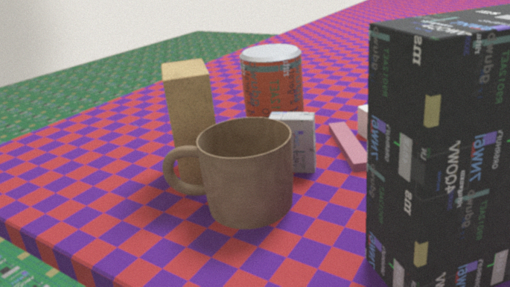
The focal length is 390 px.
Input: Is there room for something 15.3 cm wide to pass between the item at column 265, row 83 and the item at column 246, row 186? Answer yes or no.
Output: No.
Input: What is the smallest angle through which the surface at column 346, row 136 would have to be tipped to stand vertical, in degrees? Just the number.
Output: 90
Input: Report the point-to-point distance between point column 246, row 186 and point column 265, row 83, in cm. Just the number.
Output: 15.9
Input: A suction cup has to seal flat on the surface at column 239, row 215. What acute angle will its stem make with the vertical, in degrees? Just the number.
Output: 86
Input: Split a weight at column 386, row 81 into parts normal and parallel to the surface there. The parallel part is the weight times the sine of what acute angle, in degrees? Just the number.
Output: 90
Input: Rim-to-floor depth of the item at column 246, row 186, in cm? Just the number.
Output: 6.8
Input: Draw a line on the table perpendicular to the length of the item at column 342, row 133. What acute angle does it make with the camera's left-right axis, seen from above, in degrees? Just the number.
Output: 2
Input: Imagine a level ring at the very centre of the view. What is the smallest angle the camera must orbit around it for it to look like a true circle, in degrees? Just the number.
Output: 64
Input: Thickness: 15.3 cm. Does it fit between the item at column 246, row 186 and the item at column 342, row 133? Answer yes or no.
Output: No.
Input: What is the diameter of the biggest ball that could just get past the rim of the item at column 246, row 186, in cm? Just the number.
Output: 8.1
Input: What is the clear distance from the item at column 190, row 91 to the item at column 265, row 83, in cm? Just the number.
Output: 5.1
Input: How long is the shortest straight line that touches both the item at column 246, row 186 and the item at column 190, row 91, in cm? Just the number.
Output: 0.5
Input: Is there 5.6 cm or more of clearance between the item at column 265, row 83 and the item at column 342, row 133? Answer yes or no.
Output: No.
